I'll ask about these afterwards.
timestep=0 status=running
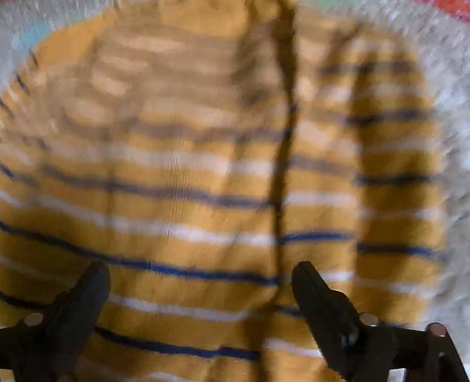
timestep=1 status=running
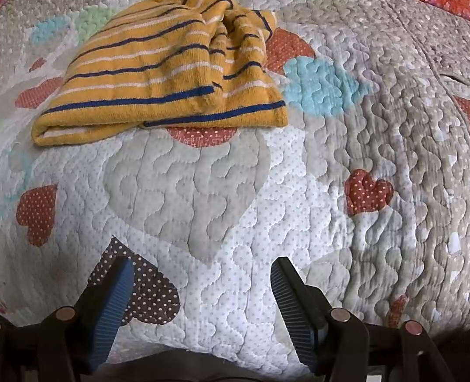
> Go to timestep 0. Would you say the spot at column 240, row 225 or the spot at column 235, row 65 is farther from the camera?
Comparing the spot at column 240, row 225 with the spot at column 235, row 65, the object at greater depth is the spot at column 235, row 65.
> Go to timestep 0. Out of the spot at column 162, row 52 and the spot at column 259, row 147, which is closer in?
Of the spot at column 162, row 52 and the spot at column 259, row 147, the lower depth value goes to the spot at column 259, row 147.
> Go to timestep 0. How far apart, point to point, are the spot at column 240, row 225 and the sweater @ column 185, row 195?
As the crow flies, the spot at column 240, row 225 to the sweater @ column 185, row 195 is 29 millimetres.
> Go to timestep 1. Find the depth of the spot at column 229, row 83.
The camera's distance to the spot at column 229, row 83 comes out to 227 millimetres.
